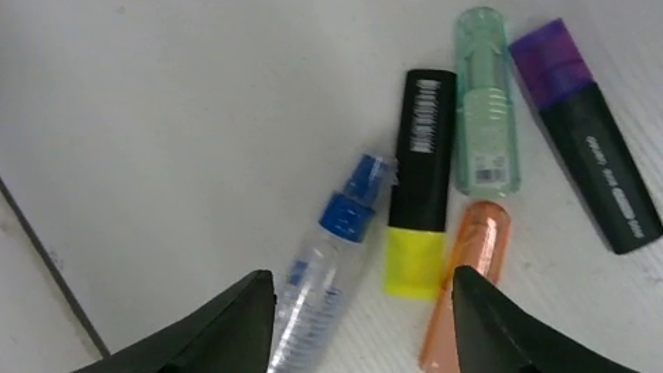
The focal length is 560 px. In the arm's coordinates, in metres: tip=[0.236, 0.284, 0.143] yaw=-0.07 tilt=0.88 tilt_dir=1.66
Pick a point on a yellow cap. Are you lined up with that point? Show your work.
Yellow cap: pixel (415, 253)
Going straight down, the gripper lands at: (416, 247)
Gap right in the picture ≈ 0.000 m
Gap up in the picture ≈ -0.003 m
Picture right, in the arm's axes = (cos(yaw), sin(yaw)) = (cos(-0.07), sin(-0.07)) = (0.998, -0.070)
Picture up, in the arm's axes = (-sin(yaw), cos(yaw)) = (0.070, 0.998)
Move = gap right × picture right + gap up × picture up = 0.000 × (0.998, -0.070) + (-0.003) × (0.070, 0.998) = (0.000, -0.003) m
New position = tip + move = (0.236, 0.284) + (0.000, -0.003) = (0.236, 0.281) m
Length of the move = √(0.000² + (-0.003)²) = 0.003 m
Lined up (within 0.02 m)? 0.003 < 0.02, so yes
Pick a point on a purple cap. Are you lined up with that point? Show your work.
Purple cap: pixel (545, 56)
Going straight down, the gripper lands at: (416, 247)
Gap right in the picture ≈ 0.057 m
Gap up in the picture ≈ 0.081 m
Picture right, in the arm's axes = (cos(yaw), sin(yaw)) = (cos(-0.07), sin(-0.07)) = (0.998, -0.070)
Picture up, in the arm's axes = (-sin(yaw), cos(yaw)) = (0.070, 0.998)
Move = gap right × picture right + gap up × picture up = 0.057 × (0.998, -0.070) + 0.081 × (0.070, 0.998) = (0.063, 0.077) m
New position = tip + move = (0.236, 0.284) + (0.063, 0.077) = (0.299, 0.361) m
Length of the move = √(0.063² + 0.077²) = 0.099 m
Lined up (within 0.02 m)? 0.099 ≥ 0.02, so no
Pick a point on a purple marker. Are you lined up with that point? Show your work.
Purple marker: pixel (562, 90)
Going straight down, the gripper lands at: (416, 247)
Gap right in the picture ≈ 0.064 m
Gap up in the picture ≈ 0.067 m
Picture right, in the arm's axes = (cos(yaw), sin(yaw)) = (cos(-0.07), sin(-0.07)) = (0.998, -0.070)
Picture up, in the arm's axes = (-sin(yaw), cos(yaw)) = (0.070, 0.998)
Move = gap right × picture right + gap up × picture up = 0.064 × (0.998, -0.070) + 0.067 × (0.070, 0.998) = (0.069, 0.062) m
New position = tip + move = (0.236, 0.284) + (0.069, 0.062) = (0.305, 0.346) m
Length of the move = √(0.069² + 0.062²) = 0.093 m
Lined up (within 0.02 m)? 0.093 ≥ 0.02, so no
